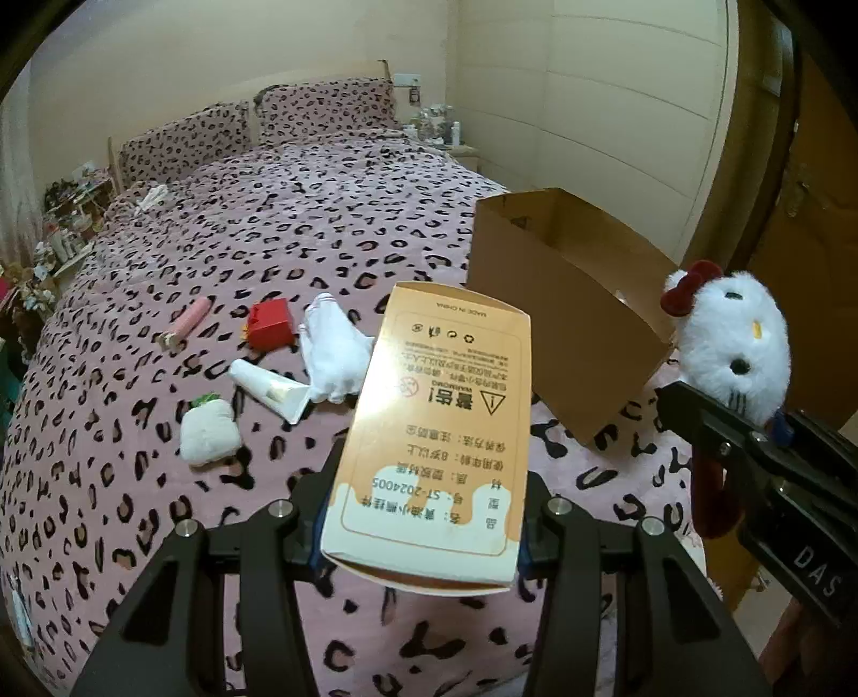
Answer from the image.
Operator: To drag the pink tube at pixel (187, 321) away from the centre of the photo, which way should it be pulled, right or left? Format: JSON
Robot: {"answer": "left"}
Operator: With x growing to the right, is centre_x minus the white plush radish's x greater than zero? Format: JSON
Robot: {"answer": "yes"}
